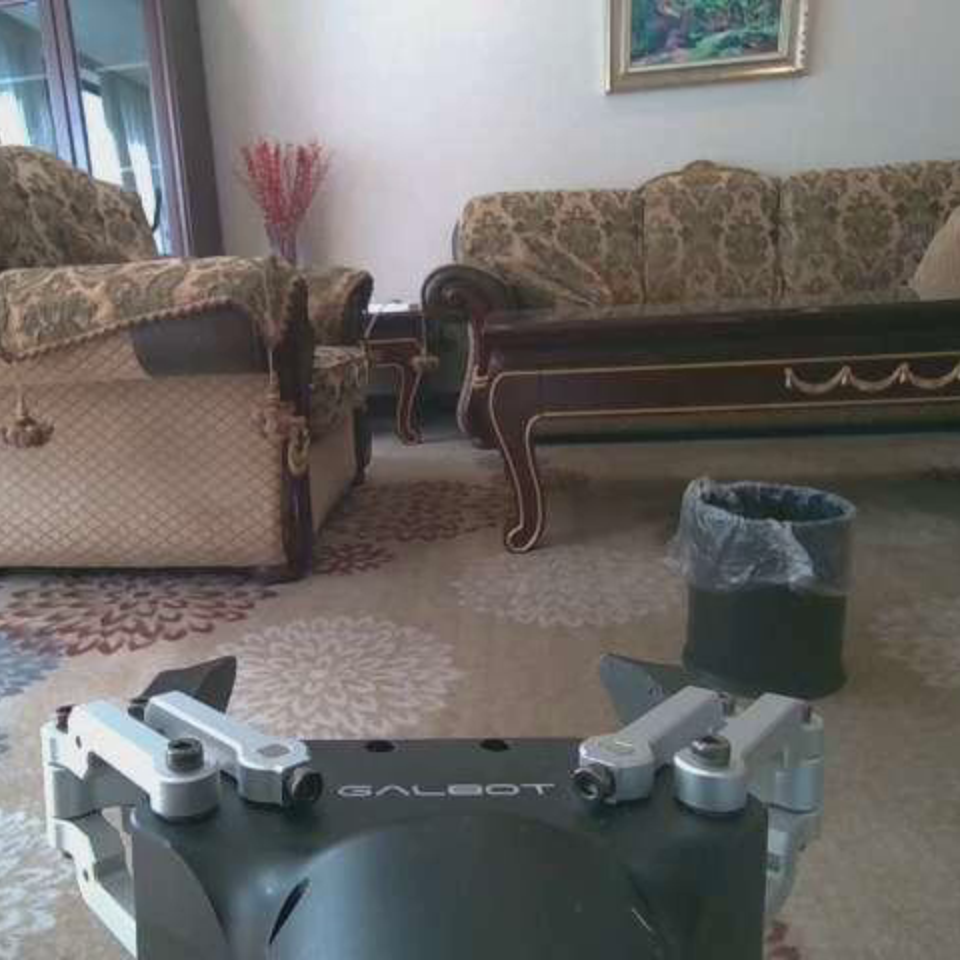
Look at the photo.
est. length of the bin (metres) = 0.32
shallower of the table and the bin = bin
